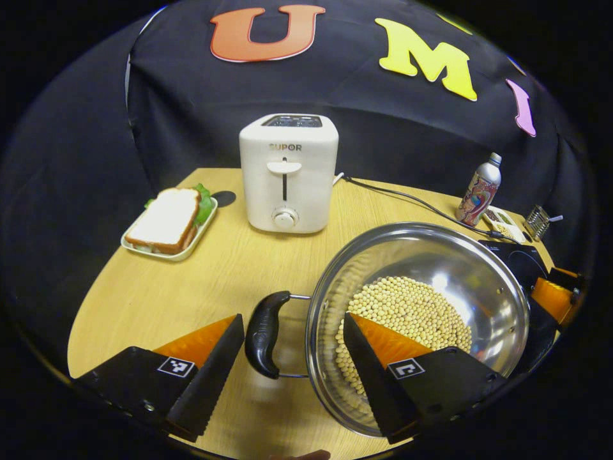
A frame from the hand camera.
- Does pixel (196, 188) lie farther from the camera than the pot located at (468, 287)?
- yes
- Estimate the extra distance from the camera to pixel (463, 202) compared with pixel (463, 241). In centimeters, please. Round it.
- Roughly 15 centimetres.
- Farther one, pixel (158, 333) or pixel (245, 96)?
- I'd go with pixel (245, 96).
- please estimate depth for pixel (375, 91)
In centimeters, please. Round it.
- 38 centimetres.
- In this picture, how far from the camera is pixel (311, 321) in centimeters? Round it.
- It's 12 centimetres away.
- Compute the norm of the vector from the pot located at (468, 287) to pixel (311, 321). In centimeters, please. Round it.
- approx 21 centimetres
